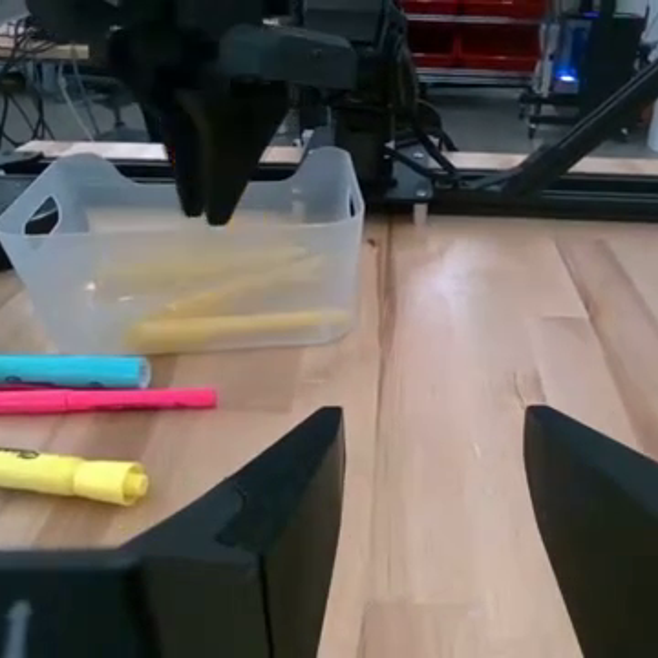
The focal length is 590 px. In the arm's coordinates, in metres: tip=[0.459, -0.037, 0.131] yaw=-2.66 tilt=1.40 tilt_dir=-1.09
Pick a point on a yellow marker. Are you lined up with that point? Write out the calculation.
Yellow marker: pixel (6, 468)
Going straight down, the gripper lands: below the image
Error right in the image ≈ -0.172 m
Error up in the image ≈ 0.106 m
Image right, in the arm's axes = (cos(yaw), sin(yaw)) = (cos(-2.66), sin(-2.66)) = (-0.886, -0.463)
Image up, in the arm's axes = (-sin(yaw), cos(yaw)) = (0.463, -0.886)
Move = error right × image right + error up × image up = -0.172 × (-0.886, -0.463) + 0.106 × (0.463, -0.886) = (0.201, -0.014) m
Target = tip + move = (0.459, -0.037) + (0.201, -0.014) = (0.660, -0.051) m
Length of the move = √(0.201² + (-0.014)²) = 0.201 m
Lined up (within 0.02 m)? 0.201 ≥ 0.02, so no
